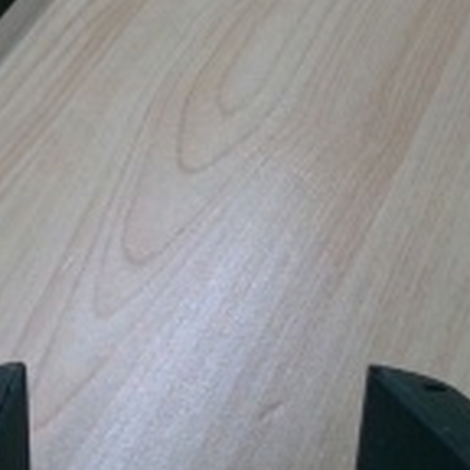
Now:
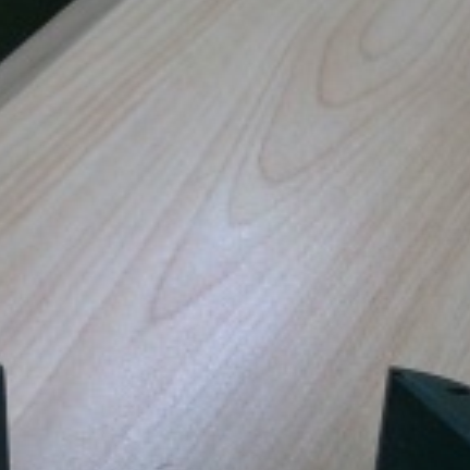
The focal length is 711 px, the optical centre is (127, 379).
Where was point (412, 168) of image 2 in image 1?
[271, 231]
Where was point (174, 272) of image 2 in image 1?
[45, 376]
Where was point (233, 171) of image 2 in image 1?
[98, 257]
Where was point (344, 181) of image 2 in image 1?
[205, 254]
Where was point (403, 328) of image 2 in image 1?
[265, 411]
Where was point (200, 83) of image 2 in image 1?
[65, 162]
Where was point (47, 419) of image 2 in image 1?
out of view
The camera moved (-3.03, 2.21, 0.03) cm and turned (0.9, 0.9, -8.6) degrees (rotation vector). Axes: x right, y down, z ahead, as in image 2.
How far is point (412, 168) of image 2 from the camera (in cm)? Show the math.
Match in image 1: (271, 231)
Lens distortion: small
Without the rotation = (271, 231) rotated by (-0.9, -0.9, 8.6) degrees = (279, 265)
Shift in x = 279 - 412 = -133 px
Pixels from centre = 279 - 127 = 152 px
Depth = (focal length × move right - pixels from centre × move ahead) / shift = (711 × (-3.03) - 152 × 0.03) / (-133) = (-2154.33 - 4.56) / (-133) = -2158.89 / (-133) = 16.2 cm
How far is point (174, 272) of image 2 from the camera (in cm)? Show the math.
Match in image 1: (45, 376)
Lens distortion: small
Without the rotation = (45, 376) rotated by (-0.9, -0.9, 8.6) degrees = (34, 374)
Shift in x = 34 - 174 = -140 px
Pixels from centre = 34 - 127 = -93 px
Depth = (focal length × move right - pixels from centre × move ahead) / shift = (711 × (-3.03) - (-93) × 0.03) / (-140) = (-2154.33 - (-2.79)) / (-140) = -2151.54 / (-140) = 15.4 cm
